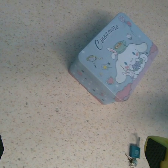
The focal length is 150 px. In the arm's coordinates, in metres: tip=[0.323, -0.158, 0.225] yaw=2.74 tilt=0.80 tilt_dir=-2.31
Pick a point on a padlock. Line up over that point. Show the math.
Padlock: pixel (134, 150)
Where the gripper would land: (38, 133)
Error right in the image ≈ 0.219 m
Error up in the image ≈ -0.040 m
Image right, in the arm's axes = (cos(yaw), sin(yaw)) = (cos(2.74), sin(2.74)) = (-0.920, 0.391)
Image up, in the arm's axes = (-sin(yaw), cos(yaw)) = (-0.391, -0.920)
Move = error right × image right + error up × image up = 0.219 × (-0.920, 0.391) + (-0.040) × (-0.391, -0.920) = (-0.186, 0.122) m
Target = tip + move = (0.323, -0.158) + (-0.186, 0.122) = (0.137, -0.036) m
Length of the move = √((-0.186)² + 0.122²) = 0.222 m
Lined up to begin with (within 0.02 m)? 0.222 ≥ 0.02, so no
